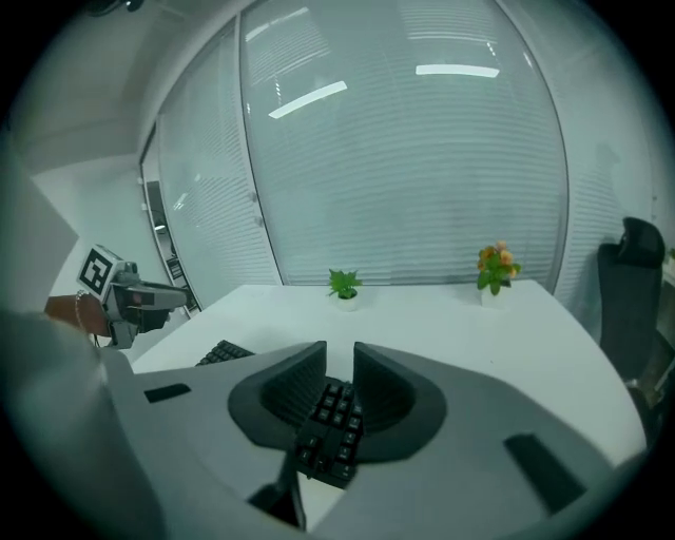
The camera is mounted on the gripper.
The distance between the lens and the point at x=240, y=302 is 57.6 centimeters.
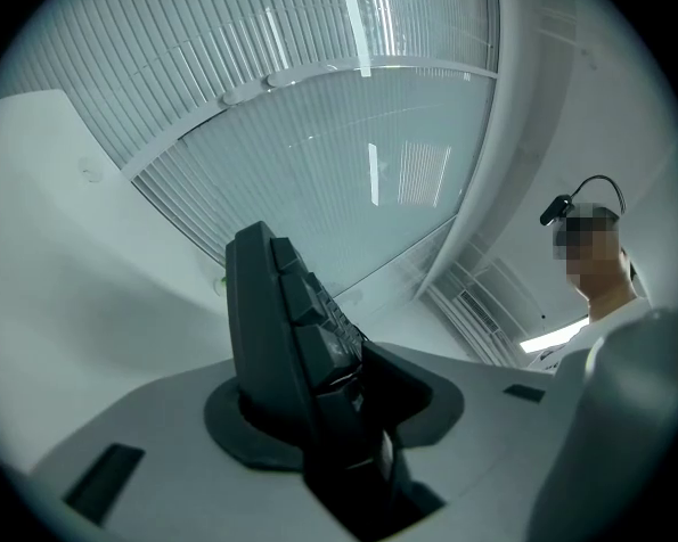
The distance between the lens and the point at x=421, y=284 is 227.5 centimeters.
